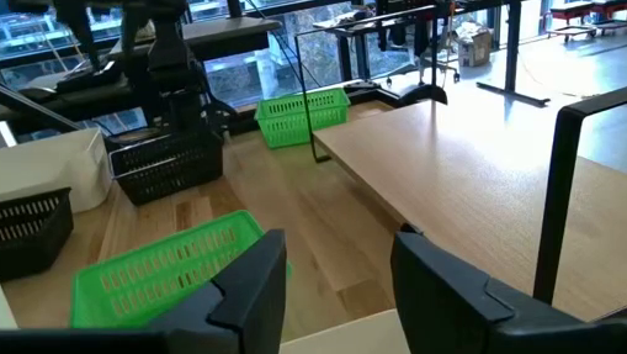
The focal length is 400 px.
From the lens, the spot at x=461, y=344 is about 7 centimetres away.
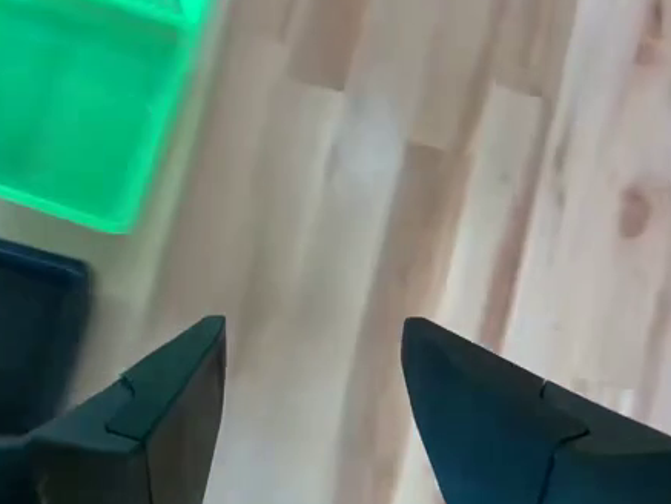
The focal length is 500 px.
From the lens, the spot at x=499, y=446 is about 7 centimetres away.
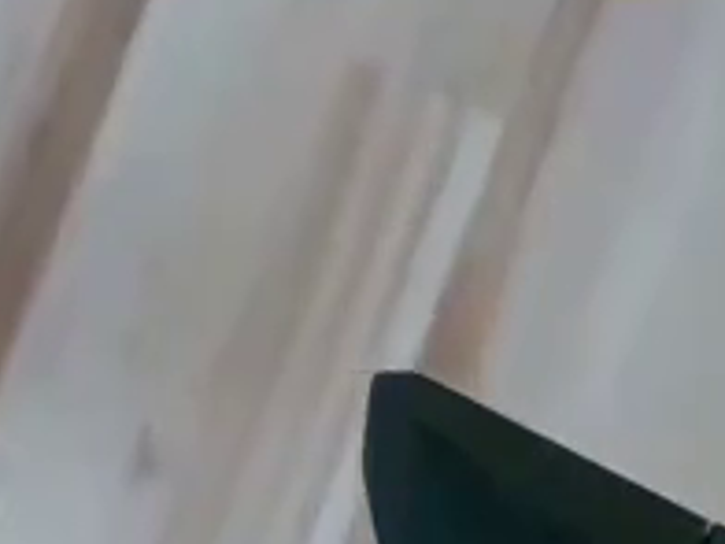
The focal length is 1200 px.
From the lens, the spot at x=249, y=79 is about 28 centimetres away.
